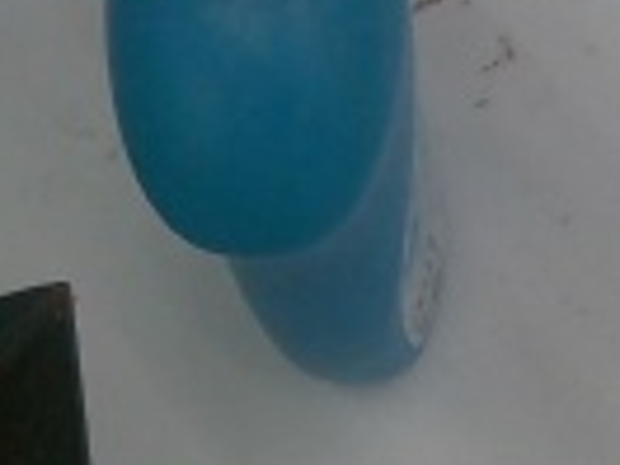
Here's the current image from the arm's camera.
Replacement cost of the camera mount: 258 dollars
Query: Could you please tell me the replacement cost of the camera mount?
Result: The replacement cost of the camera mount is 258 dollars.
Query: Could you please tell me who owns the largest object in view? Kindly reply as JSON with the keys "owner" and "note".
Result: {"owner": null, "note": "The photo can't show who owns it, so I can't tell."}
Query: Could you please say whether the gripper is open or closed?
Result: I can't tell from this view.
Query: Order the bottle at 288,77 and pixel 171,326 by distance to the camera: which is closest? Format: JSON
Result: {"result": "bottle at 288,77"}
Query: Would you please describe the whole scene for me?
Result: A smooth, rounded blue object that looks like a plastic bottle or container, with a pale label on its side, is seen close up against a whitish surface. The surface has a few small dark marks near the upper right. A dark, angular shape, possibly part of the gripper, pokes in at the lower left corner, and the picture is rather blurry.
